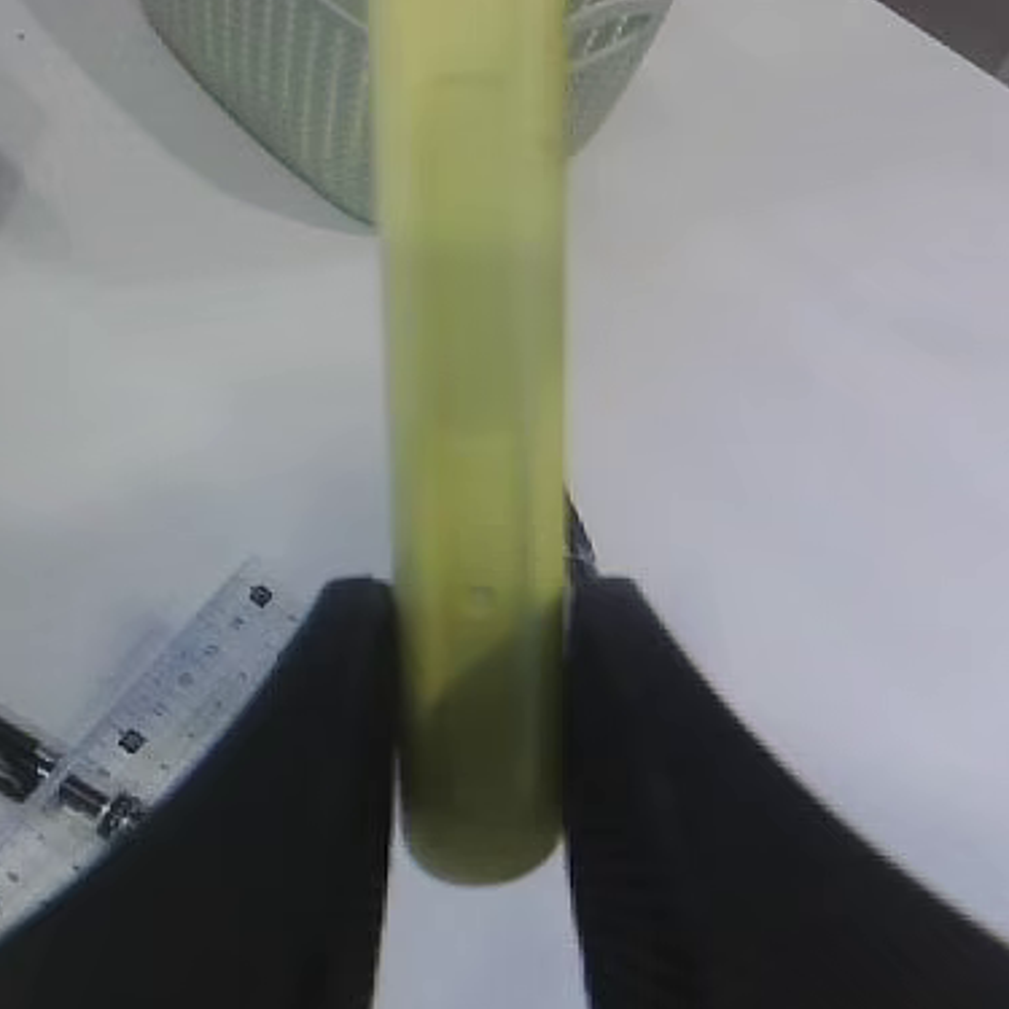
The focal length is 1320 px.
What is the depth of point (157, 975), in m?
0.064
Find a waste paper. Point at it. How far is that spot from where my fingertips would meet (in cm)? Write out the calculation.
Where the fingertips would meet: pixel (480, 676), depth ~ 12.0 cm
Waste paper: pixel (466, 265), depth ~ 9.9 cm
Forward = object depth - fingertip depth = 9.9 - 12.0 = -2.1 cm
Right of the fingertips ~ -0.1 cm
Down from the fingertips ~ -3.6 cm
Total distance = sqrt(forward**2 + right**2 + down**2) = sqrt((-2.1)**2 + (-0.1)**2 + (-3.6)**2) = 4.2 cm
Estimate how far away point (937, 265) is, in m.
0.552
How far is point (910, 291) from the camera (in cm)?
53.6
